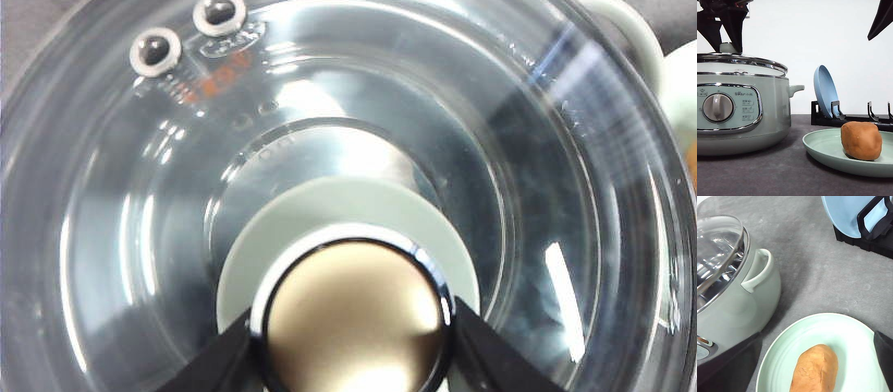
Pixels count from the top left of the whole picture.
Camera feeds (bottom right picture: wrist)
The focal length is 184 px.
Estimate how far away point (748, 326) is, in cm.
30.5
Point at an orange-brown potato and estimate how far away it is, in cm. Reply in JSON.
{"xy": [815, 369], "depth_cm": 23.8}
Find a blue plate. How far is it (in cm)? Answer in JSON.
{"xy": [847, 212], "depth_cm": 38.0}
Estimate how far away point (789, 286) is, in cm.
40.9
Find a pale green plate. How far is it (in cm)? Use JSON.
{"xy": [855, 334], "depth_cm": 29.7}
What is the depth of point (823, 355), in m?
0.248
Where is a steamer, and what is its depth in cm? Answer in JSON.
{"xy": [733, 310], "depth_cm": 27.4}
